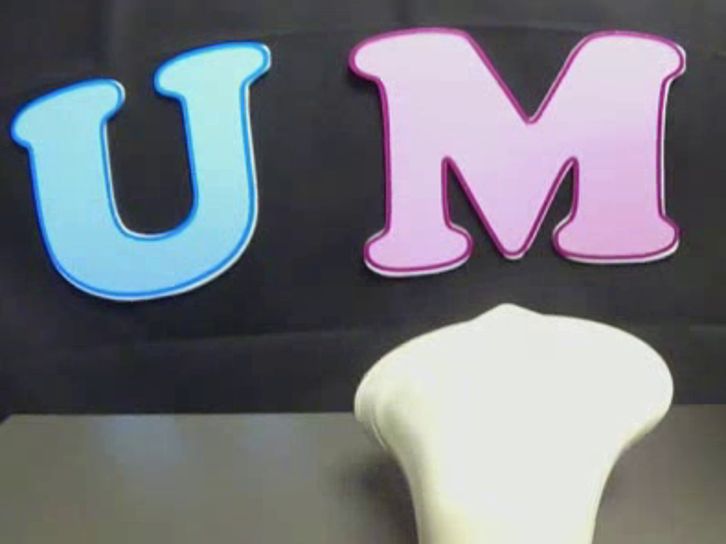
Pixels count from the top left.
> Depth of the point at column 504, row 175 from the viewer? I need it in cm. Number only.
67.2
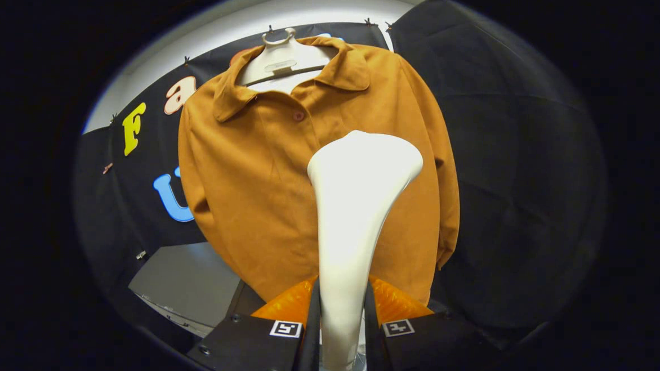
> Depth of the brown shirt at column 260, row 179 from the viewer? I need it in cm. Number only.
24.6
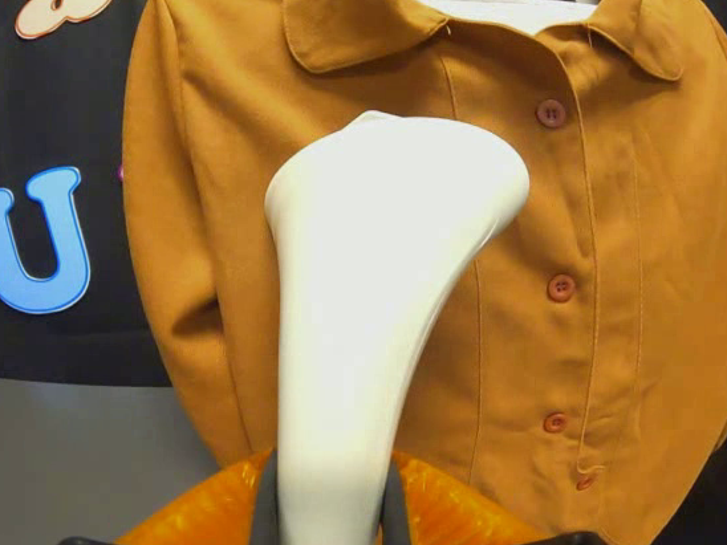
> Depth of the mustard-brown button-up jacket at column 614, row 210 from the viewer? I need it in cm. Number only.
21.3
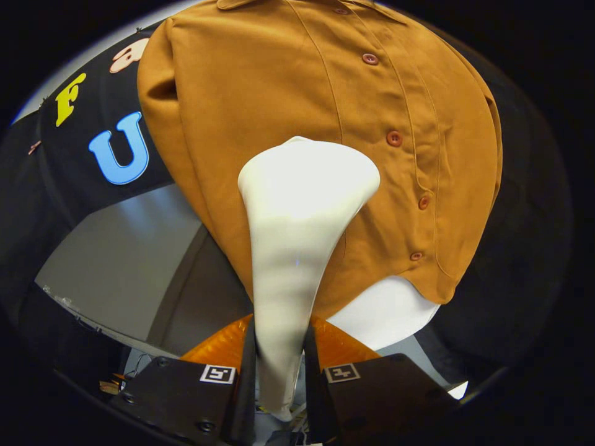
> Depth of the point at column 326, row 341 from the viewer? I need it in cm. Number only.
9.7
